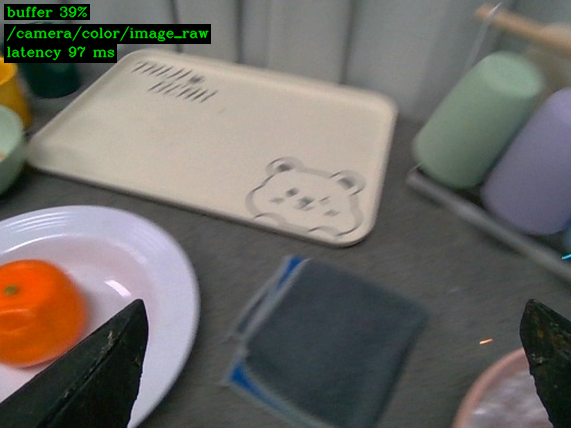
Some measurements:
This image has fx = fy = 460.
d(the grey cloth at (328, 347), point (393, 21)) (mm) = 391
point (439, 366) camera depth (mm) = 358
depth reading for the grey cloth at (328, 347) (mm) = 347
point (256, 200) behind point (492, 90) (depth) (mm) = 108
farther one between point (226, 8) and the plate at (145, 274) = point (226, 8)
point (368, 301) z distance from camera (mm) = 373
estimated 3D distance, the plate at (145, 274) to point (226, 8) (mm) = 377
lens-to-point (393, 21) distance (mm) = 533
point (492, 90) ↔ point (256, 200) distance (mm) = 241
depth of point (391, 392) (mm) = 338
